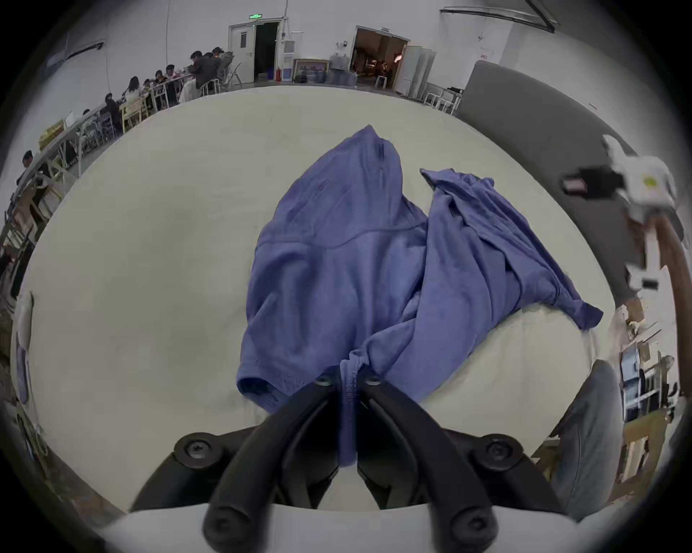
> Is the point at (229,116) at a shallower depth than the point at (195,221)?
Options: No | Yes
No
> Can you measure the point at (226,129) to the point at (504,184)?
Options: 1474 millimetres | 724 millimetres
724 millimetres
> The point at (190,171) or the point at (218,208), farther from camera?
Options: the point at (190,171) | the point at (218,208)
the point at (190,171)
